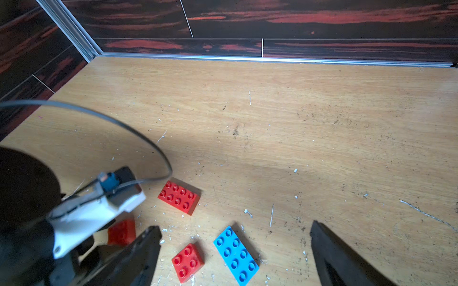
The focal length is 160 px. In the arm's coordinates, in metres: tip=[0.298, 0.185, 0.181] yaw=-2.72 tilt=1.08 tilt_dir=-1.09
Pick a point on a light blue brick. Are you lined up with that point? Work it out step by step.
Light blue brick: at (235, 254)
Spot straight below the gripper: (244, 250)
Error right in the picture ≈ -0.013 m
Error up in the picture ≈ -0.004 m
Picture right, in the arm's axes = (cos(yaw), sin(yaw)) = (cos(-2.72), sin(-2.72)) = (-0.912, -0.409)
Picture up, in the arm's axes = (-sin(yaw), cos(yaw)) = (0.409, -0.912)
Move = error right * picture right + error up * picture up = -0.013 * (-0.912, -0.409) + (-0.004) * (0.409, -0.912) = (0.010, 0.009) m
New position = tip + move = (0.298, 0.185) + (0.010, 0.009) = (0.308, 0.194) m
Length of the move = sqrt(0.010^2 + 0.009^2) = 0.013 m
Lined up (within 0.02 m)? 0.013 < 0.02, so yes
